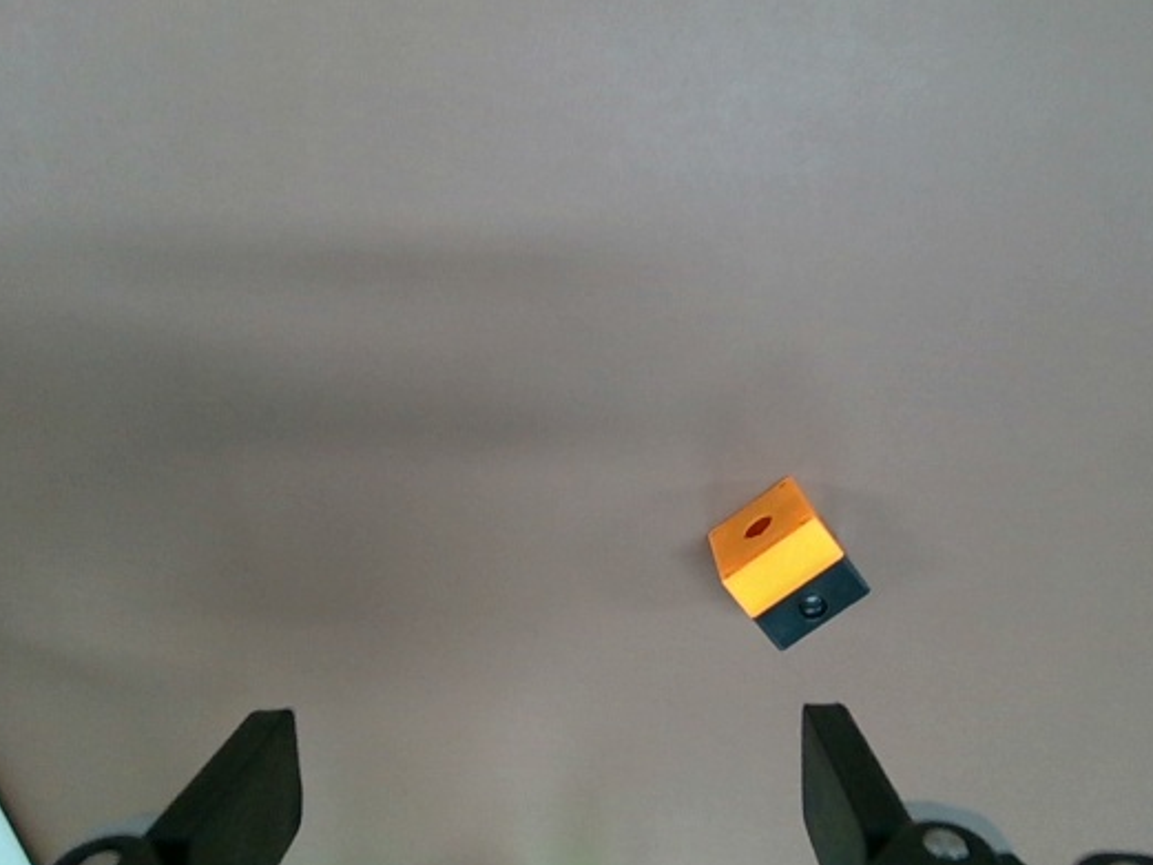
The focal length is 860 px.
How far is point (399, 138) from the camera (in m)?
0.530
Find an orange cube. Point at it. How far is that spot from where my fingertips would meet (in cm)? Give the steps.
Where the fingertips would meet: pixel (550, 717), depth ≈ 16.4 cm
Orange cube: pixel (784, 560), depth ≈ 53.2 cm
Ahead = object depth - fingertip depth = 53.2 - 16.4 = 36.8 cm
Right of the fingertips ≈ 12.1 cm
Down from the fingertips ≈ 3.6 cm
Straight-line distance = √(ahead² + right² + down²) = √(36.8² + 12.1² + 3.6²) = 38.9 cm
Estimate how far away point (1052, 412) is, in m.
0.583
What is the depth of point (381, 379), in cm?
57.2
